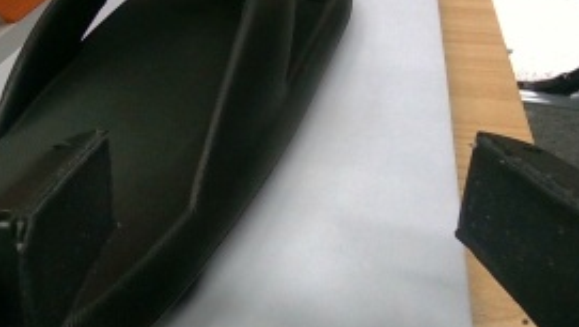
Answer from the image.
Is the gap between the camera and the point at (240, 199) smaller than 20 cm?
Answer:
Yes
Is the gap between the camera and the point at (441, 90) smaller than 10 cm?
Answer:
No
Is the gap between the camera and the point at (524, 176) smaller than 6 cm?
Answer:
No
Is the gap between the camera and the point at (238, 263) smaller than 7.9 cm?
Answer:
No
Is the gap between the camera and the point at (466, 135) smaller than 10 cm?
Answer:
No
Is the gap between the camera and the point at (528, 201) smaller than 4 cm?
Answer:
No
